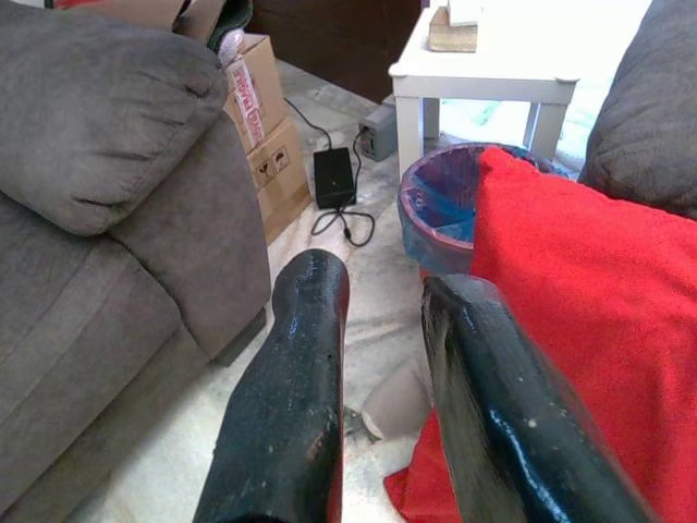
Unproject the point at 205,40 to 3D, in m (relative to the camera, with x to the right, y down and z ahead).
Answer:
(-0.224, -0.347, 0.686)

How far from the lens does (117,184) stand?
468 millimetres

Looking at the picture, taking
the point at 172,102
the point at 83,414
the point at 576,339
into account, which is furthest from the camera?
the point at 83,414

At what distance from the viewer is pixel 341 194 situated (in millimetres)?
1068

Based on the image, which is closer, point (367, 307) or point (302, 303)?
point (302, 303)

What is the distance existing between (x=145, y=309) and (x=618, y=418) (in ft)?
1.740

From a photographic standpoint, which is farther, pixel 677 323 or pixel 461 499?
pixel 677 323

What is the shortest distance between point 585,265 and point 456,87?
1.922ft

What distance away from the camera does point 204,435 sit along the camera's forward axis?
77.4cm

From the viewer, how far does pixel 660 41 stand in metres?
0.416

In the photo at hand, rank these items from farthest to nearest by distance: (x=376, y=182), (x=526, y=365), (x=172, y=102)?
1. (x=376, y=182)
2. (x=172, y=102)
3. (x=526, y=365)

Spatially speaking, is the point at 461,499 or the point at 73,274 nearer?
the point at 461,499

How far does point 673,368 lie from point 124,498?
0.792 metres

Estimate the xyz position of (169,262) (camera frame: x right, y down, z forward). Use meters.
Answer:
(-0.243, -0.002, 0.599)

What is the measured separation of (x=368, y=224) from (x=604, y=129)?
2.297 feet

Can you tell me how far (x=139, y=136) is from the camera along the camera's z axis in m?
0.473

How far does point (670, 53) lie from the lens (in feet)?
1.284

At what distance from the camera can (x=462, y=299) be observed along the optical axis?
79 millimetres

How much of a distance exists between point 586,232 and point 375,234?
0.710 metres

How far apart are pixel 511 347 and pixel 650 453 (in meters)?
0.361

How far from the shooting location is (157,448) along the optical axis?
2.525 feet

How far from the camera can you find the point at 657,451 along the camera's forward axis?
0.329m

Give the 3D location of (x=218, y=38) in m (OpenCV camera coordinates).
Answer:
(-0.208, -0.358, 0.700)
